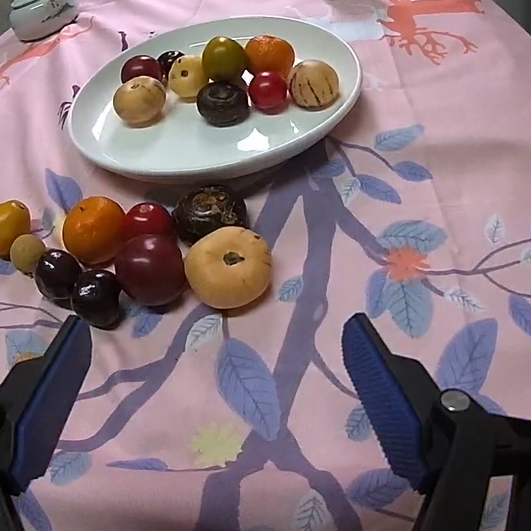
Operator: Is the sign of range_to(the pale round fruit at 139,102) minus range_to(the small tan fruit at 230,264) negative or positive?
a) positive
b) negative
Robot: a)
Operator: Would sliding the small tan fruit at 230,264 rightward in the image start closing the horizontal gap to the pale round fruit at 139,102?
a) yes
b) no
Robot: b)
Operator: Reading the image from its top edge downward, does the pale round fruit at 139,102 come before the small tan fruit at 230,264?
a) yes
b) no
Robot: a)
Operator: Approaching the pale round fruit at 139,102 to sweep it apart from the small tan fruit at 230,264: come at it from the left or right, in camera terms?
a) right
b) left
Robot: a)
